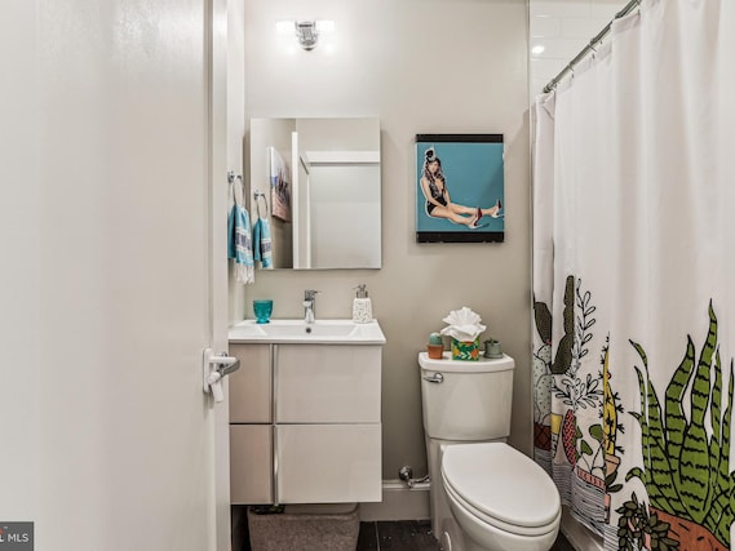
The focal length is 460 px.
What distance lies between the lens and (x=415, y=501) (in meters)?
2.12

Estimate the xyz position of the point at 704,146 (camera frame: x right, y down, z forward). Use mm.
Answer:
(808, -310, 1115)

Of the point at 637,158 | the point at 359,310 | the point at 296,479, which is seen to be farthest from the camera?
the point at 359,310

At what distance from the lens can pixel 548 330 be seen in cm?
205

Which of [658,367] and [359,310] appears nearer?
[658,367]

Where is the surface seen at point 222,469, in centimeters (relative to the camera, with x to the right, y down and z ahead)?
(-33, 44, 103)

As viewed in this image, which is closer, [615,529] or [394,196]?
[615,529]

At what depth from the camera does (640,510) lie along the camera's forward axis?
1.32m

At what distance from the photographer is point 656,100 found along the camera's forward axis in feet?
4.09

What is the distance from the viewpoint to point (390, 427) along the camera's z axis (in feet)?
7.08

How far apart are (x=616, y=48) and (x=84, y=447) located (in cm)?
165

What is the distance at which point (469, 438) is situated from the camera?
1889mm

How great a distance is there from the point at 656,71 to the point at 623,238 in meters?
0.46

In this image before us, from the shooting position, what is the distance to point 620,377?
137 cm

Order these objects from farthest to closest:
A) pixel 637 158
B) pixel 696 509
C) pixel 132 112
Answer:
1. pixel 637 158
2. pixel 696 509
3. pixel 132 112

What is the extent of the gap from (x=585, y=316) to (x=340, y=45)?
161cm

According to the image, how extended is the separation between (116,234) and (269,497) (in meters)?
1.41

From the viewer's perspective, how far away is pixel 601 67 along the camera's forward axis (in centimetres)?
158

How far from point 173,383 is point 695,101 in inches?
52.5

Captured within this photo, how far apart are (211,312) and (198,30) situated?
562mm

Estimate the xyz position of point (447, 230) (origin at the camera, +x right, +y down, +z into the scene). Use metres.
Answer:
(0.38, -0.21, 2.16)

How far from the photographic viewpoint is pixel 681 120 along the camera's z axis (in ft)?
3.92
